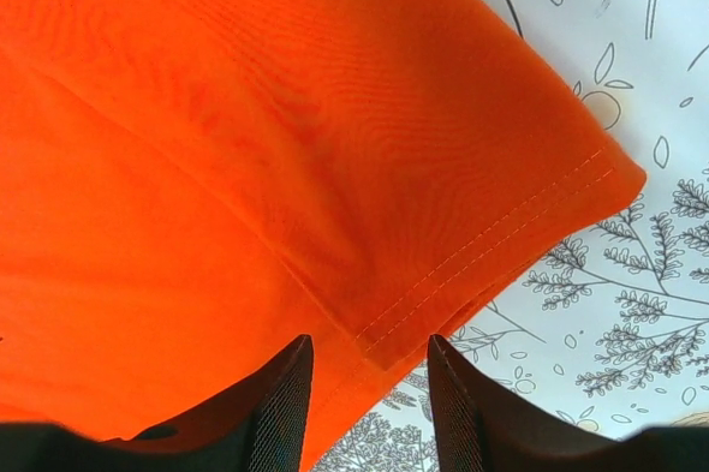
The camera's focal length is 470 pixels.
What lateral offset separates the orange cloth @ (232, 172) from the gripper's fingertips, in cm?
4.6 cm left
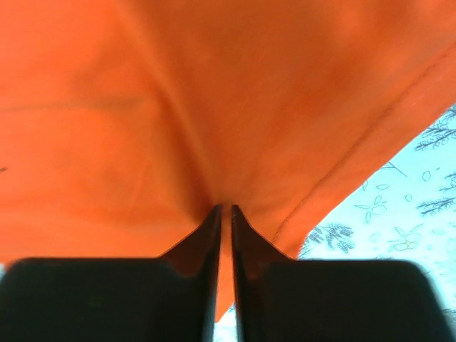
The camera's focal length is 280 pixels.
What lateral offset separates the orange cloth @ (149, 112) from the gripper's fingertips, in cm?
3.1 cm left
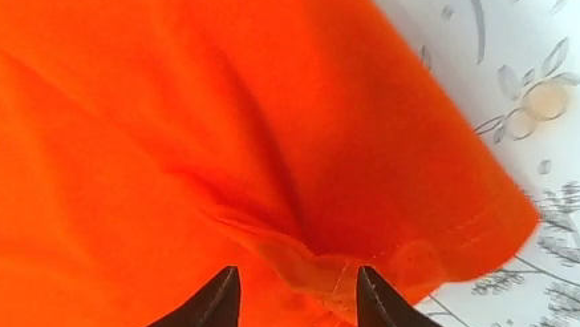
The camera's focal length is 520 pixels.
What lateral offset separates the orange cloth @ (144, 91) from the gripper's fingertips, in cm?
5.2 cm left
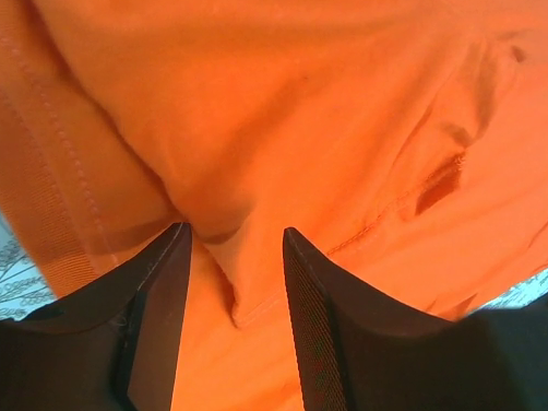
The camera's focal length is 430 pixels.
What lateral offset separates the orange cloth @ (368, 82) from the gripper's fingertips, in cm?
5.3 cm right
